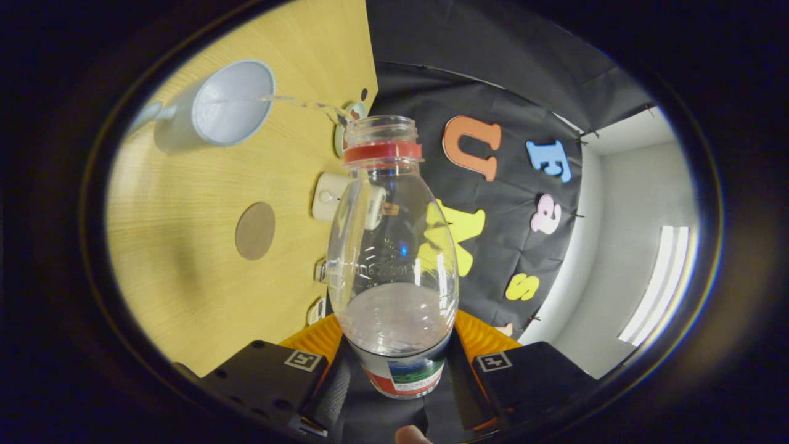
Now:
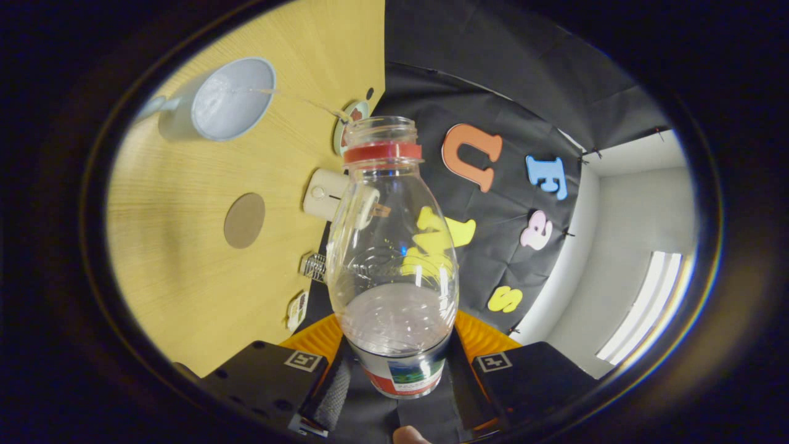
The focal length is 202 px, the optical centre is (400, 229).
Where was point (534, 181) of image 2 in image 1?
[537, 166]
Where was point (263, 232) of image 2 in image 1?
[276, 241]
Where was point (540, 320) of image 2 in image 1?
[559, 306]
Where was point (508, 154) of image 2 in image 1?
[508, 141]
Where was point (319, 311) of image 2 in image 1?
hidden
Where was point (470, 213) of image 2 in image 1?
[478, 203]
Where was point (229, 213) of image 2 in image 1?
[239, 224]
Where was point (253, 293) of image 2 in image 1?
[271, 303]
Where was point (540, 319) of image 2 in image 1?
[559, 304]
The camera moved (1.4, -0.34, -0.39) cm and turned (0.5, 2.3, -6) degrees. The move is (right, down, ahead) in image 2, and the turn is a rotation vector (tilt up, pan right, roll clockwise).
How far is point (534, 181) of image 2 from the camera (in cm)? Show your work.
Match in image 1: (537, 166)
Lens distortion: too large to triangulate
Estimated depth ≈ 95.0 cm
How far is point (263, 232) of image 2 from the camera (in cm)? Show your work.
Match in image 1: (276, 241)
Lens distortion: too large to triangulate
Estimated depth ≈ 34.2 cm
